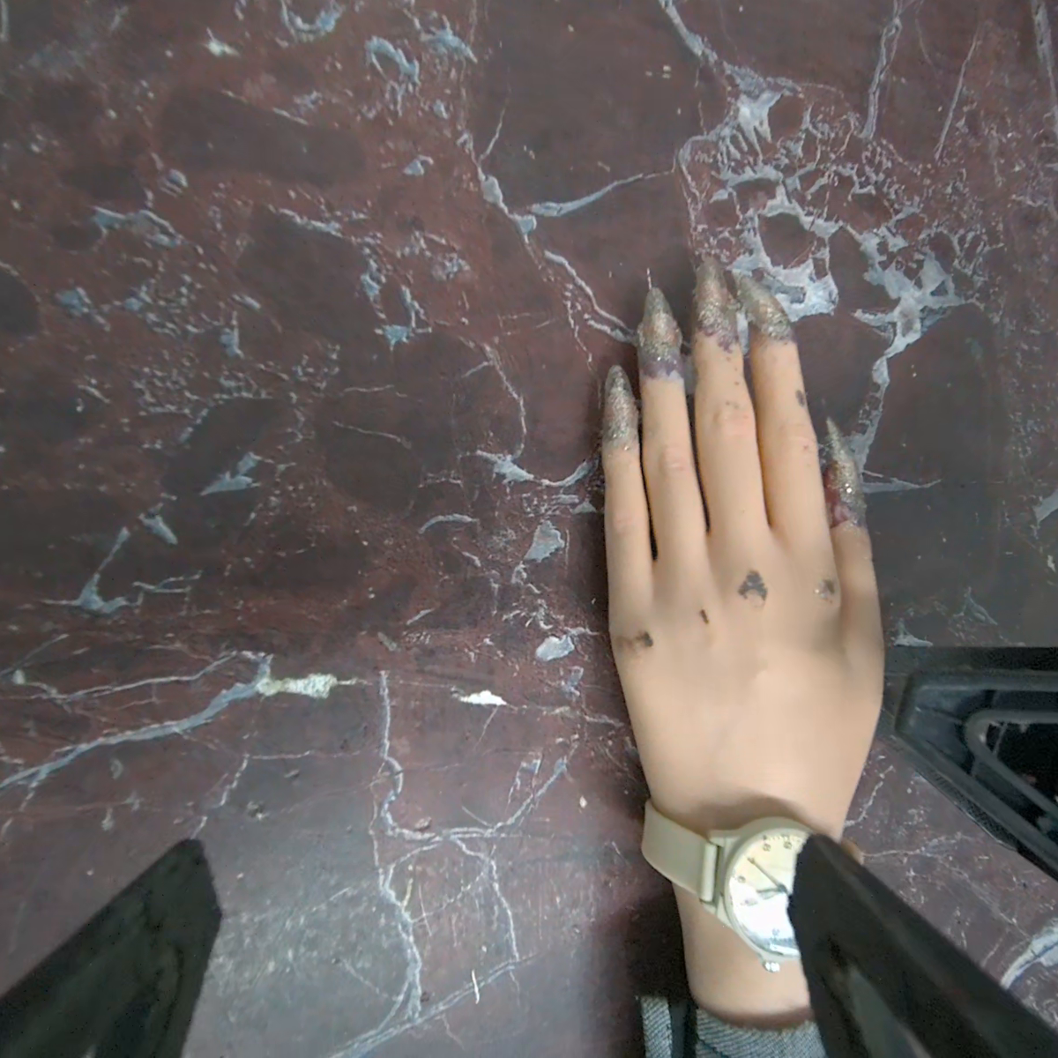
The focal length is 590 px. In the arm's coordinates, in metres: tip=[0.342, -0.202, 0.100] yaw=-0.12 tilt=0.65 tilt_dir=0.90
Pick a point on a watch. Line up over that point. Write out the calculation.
Watch: at (734, 868)
Spot straight below the gripper: (394, 732)
Offset right in the picture ≈ 0.087 m
Offset up in the picture ≈ -0.033 m
Picture right, in the arm's axes = (cos(yaw), sin(yaw)) = (cos(-0.12), sin(-0.12)) = (0.993, -0.120)
Picture up, in the arm's axes = (-sin(yaw), cos(yaw)) = (0.120, 0.993)
Move = offset right × picture right + offset up × picture up = 0.087 × (0.993, -0.120) + (-0.033) × (0.120, 0.993) = (0.082, -0.043) m
Goal = tip + move = (0.342, -0.202) + (0.082, -0.043) = (0.424, -0.245) m
Distance to move = √(0.082² + (-0.043)²) = 0.093 m
Lined up before the move (within 0.02 m)? 0.093 ≥ 0.02, so no
